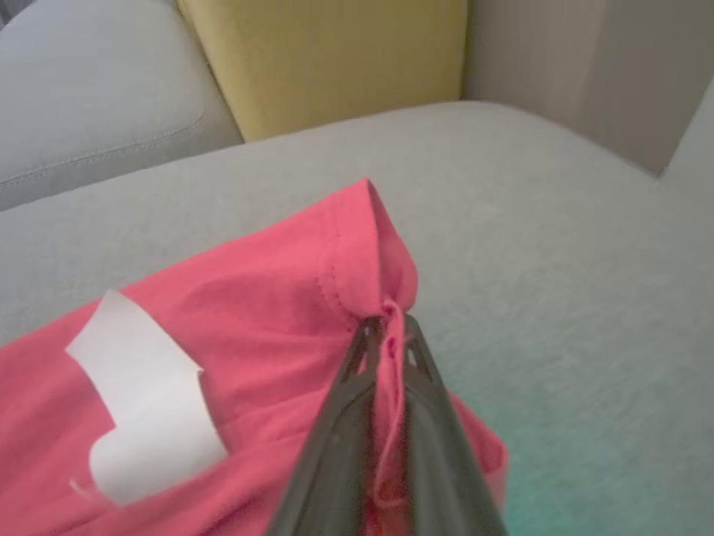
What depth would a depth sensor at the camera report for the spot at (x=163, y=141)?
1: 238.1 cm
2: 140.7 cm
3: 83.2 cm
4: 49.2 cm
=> 4
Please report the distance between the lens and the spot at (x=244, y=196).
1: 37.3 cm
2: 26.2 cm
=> 2
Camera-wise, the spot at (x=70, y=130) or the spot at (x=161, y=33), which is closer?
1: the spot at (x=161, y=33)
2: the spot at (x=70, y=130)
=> 2
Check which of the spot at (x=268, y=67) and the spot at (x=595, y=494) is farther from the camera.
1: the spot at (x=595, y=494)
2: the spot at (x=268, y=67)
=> 2
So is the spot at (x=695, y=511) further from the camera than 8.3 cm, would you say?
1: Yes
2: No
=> 1
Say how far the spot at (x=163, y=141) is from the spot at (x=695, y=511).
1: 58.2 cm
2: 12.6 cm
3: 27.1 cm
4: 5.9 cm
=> 1
